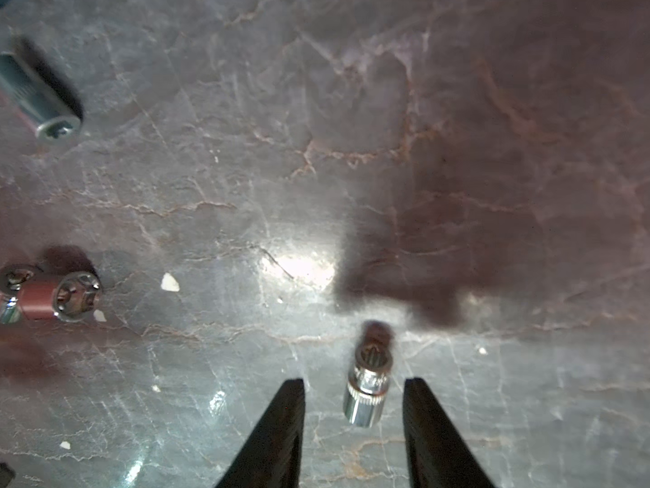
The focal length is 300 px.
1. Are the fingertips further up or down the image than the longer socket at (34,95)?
Down
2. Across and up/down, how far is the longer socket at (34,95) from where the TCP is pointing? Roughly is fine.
Left 0.10 meters and up 0.08 meters
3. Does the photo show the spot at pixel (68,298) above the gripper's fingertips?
Yes
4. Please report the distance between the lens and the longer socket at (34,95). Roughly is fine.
About 0.10 meters
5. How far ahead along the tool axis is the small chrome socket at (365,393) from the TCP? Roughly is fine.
About 0.01 meters
